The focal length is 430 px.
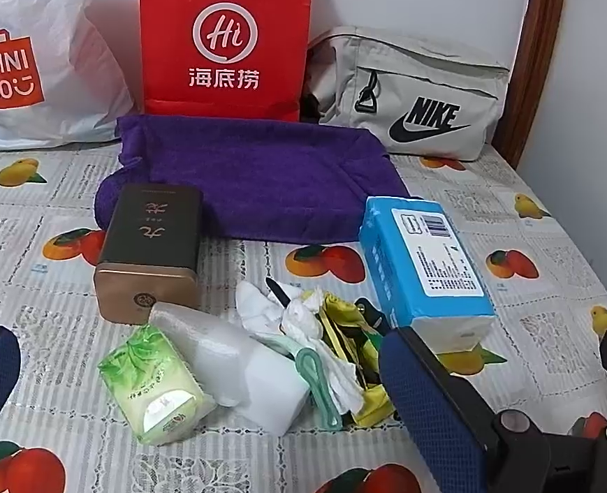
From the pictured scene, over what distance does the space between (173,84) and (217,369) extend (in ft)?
1.396

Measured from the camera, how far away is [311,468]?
0.279 meters

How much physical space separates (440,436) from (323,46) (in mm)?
622

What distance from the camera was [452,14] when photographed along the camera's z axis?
0.681 m

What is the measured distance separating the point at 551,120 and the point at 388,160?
0.457m

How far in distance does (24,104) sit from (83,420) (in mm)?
395

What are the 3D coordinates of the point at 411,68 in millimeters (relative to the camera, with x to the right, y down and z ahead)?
(174, -259, 596)

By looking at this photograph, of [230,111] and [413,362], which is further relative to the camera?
[230,111]

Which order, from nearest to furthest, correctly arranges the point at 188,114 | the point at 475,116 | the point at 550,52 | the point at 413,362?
the point at 413,362 → the point at 188,114 → the point at 475,116 → the point at 550,52

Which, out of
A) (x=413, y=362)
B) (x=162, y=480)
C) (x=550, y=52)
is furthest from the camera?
(x=550, y=52)

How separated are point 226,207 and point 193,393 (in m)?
0.211

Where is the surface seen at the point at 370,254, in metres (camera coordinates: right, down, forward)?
(0.069, 0.009, 0.438)

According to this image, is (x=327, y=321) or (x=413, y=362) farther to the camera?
(x=327, y=321)

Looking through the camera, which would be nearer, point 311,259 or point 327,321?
point 327,321

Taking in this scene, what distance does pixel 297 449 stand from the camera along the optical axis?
28.9 centimetres

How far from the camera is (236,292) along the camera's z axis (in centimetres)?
37.5

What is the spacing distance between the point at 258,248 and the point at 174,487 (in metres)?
0.254

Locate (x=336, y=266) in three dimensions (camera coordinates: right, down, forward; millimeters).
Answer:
(34, 21, 444)

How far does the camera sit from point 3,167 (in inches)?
17.99

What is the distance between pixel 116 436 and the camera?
263 mm

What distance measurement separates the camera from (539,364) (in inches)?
15.11

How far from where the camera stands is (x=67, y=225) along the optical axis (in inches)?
16.07

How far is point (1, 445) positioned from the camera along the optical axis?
0.739ft
